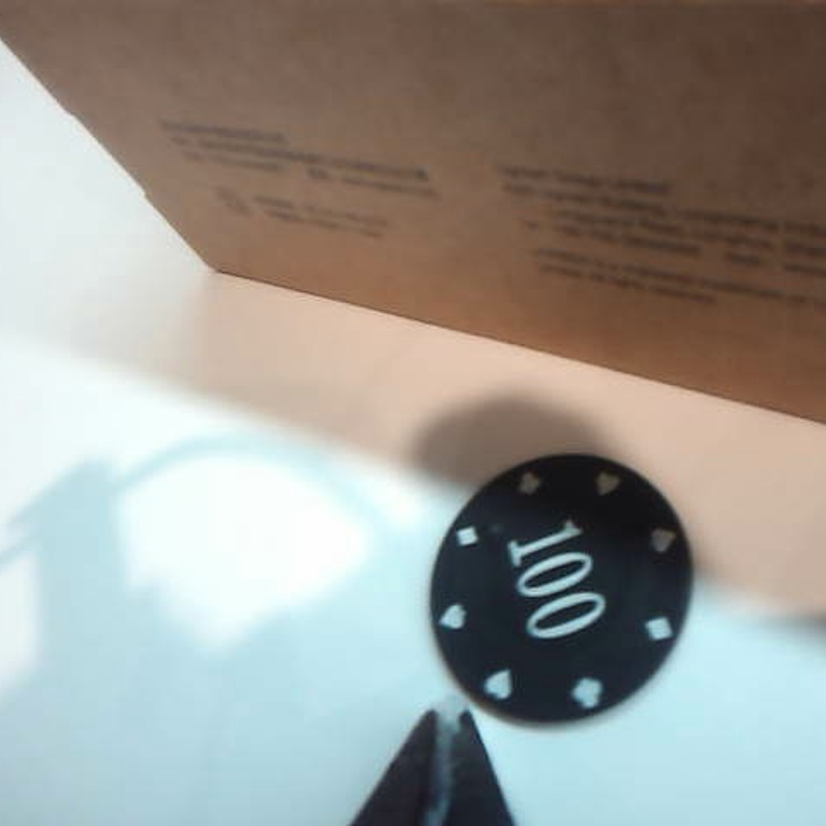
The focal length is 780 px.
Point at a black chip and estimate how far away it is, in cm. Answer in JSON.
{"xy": [563, 577], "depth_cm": 11.1}
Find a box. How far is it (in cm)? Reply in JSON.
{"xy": [789, 207], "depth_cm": 8.2}
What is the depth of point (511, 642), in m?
0.11
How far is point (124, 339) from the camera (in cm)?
16.8
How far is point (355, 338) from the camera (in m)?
0.15
